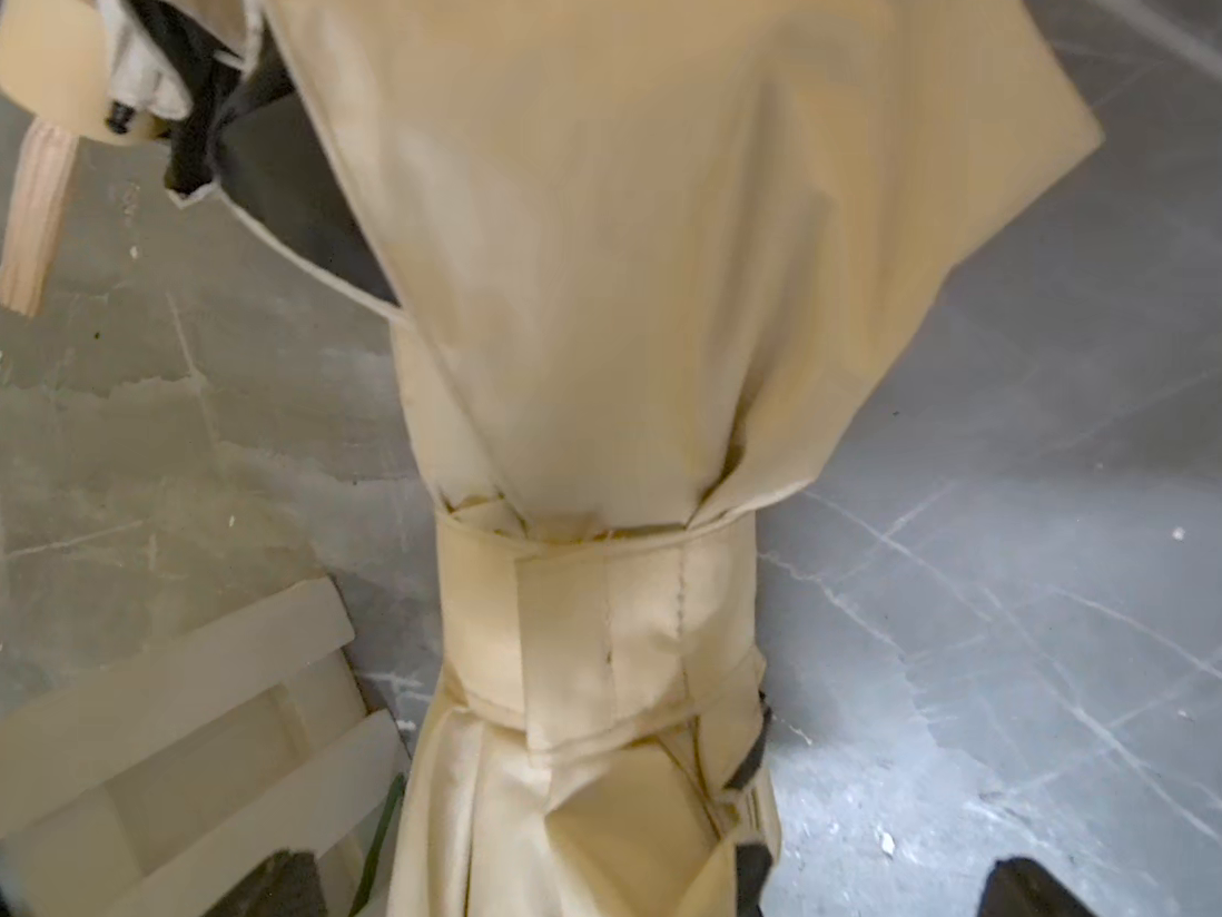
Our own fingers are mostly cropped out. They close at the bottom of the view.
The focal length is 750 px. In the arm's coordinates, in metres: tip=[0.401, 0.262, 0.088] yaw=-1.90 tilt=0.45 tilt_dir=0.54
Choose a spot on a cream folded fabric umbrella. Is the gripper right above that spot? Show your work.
Cream folded fabric umbrella: pixel (619, 260)
Spot straight below the gripper: (665, 847)
Gap right in the image: about -0.008 m
Gap up in the image: about 0.074 m
Image right, in the arm's axes = (cos(yaw), sin(yaw)) = (cos(-1.90), sin(-1.90)) = (-0.323, -0.946)
Image up, in the arm's axes = (-sin(yaw), cos(yaw)) = (0.946, -0.323)
Move = gap right * image right + gap up * image up = -0.008 * (-0.323, -0.946) + 0.074 * (0.946, -0.323) = (0.073, -0.016) m
Goal = tip + move = (0.401, 0.262) + (0.073, -0.016) = (0.474, 0.246) m
Distance to move = sqrt(0.073^2 + (-0.016)^2) = 0.075 m
Lined up (within 0.02 m)? 0.075 >= 0.02, so no
